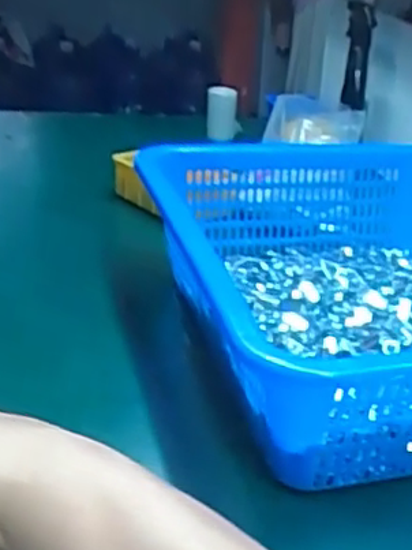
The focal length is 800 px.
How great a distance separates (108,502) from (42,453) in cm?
4.0

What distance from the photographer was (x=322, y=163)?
85.4cm

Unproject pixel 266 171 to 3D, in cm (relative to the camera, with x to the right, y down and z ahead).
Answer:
(6.6, -11.0, 85.4)

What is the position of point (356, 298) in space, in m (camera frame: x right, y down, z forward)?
(0.135, 0.021, 0.703)

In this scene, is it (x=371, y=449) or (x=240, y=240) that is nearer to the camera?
(x=371, y=449)

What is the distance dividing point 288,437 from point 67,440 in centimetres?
18.7

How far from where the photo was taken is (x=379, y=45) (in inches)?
45.74

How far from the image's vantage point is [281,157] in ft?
2.780

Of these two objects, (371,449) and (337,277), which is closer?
(371,449)

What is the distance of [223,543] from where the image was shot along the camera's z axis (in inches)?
13.39

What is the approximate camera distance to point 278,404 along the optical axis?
0.525m

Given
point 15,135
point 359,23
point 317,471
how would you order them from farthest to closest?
1. point 15,135
2. point 359,23
3. point 317,471

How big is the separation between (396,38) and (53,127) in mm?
541

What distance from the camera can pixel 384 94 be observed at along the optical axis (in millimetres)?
1139

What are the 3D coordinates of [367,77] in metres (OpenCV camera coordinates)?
(0.235, -0.286, 1.154)

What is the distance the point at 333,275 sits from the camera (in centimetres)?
72.6

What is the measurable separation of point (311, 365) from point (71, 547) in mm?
183

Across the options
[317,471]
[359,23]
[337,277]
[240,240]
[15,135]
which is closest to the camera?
[317,471]

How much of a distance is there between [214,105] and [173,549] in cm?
104.1

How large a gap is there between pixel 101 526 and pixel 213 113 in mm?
1041

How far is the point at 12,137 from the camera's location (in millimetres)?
1274

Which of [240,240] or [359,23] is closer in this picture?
[240,240]

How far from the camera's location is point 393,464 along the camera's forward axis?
1.776 ft
